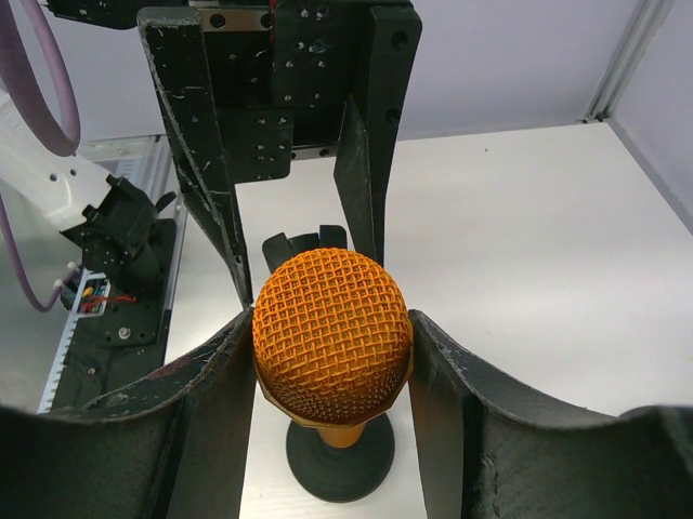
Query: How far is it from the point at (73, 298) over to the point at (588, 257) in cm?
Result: approx. 67.7 centimeters
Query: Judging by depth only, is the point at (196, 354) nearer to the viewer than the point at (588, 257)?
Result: yep
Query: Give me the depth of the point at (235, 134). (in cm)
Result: approx. 20.7 centimeters
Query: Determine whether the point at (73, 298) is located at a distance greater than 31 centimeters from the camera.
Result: yep
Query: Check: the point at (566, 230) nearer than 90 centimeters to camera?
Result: yep
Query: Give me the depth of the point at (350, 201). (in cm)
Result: approx. 22.2 centimeters
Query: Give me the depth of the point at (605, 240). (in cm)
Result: approx. 57.4 centimeters
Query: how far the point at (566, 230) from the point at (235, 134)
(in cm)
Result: approx. 52.3 centimeters
